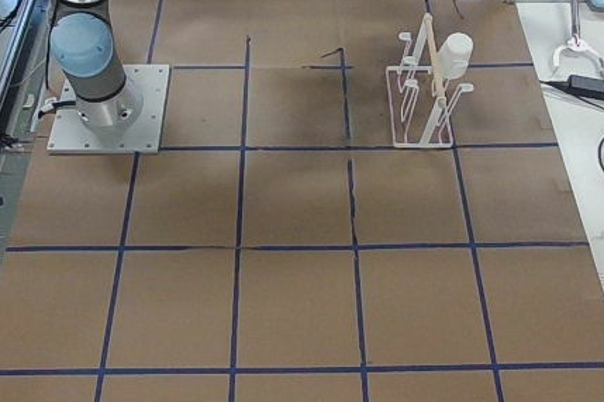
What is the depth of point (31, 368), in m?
0.952
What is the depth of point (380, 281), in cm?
102.4
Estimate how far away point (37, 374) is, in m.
0.947
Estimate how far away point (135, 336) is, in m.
0.978
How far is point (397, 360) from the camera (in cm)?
95.2
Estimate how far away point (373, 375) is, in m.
0.937
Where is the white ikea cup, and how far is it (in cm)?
(455, 55), 112.0 cm
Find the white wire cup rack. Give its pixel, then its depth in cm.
(421, 103), 123.7 cm
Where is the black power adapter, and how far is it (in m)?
(584, 86), 1.334 m
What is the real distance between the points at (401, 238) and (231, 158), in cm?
41.2
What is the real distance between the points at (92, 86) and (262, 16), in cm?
51.5
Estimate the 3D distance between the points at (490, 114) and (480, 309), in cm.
47.2
